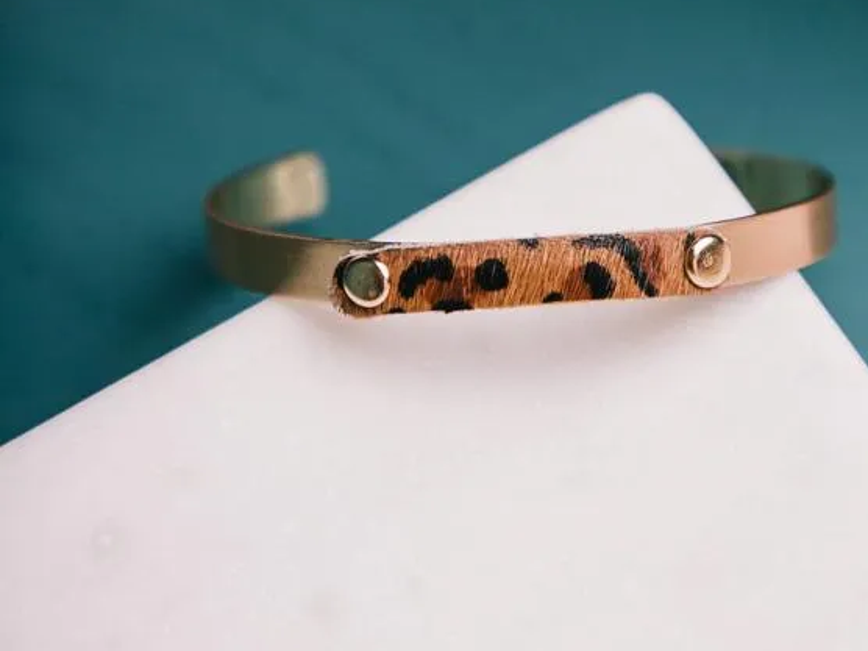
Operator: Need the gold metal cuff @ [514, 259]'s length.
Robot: 6.2 cm.
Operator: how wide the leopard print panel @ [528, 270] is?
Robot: 0.6 cm.
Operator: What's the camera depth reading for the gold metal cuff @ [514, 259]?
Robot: 20.9 cm.
